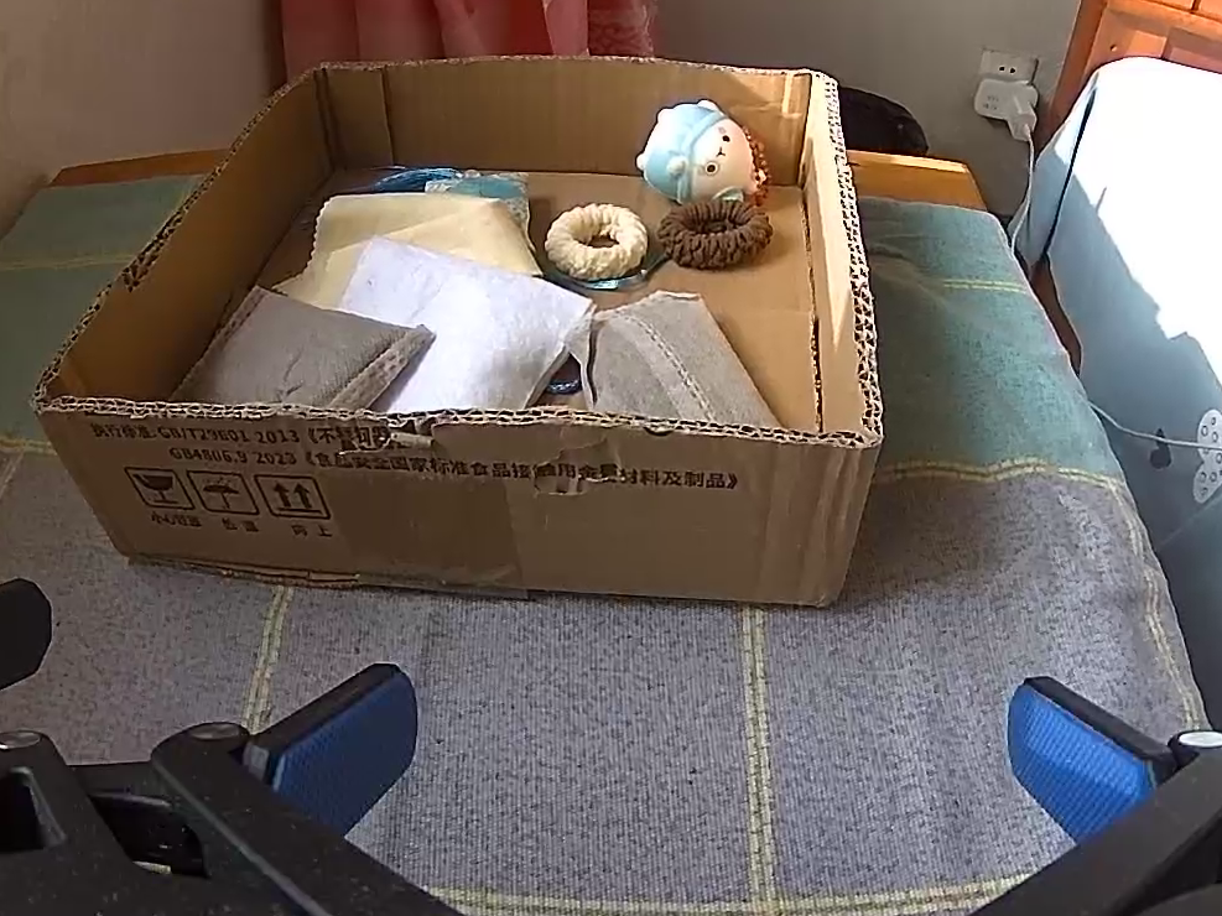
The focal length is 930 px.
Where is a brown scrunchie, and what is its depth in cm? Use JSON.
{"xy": [717, 233], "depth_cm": 37.7}
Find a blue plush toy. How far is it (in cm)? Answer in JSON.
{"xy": [705, 152], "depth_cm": 38.5}
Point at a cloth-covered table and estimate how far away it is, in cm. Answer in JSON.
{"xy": [624, 732], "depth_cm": 25.9}
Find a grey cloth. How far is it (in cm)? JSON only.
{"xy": [302, 360], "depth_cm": 29.5}
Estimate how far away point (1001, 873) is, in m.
0.234
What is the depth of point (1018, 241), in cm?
117.0
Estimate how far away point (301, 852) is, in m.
0.066
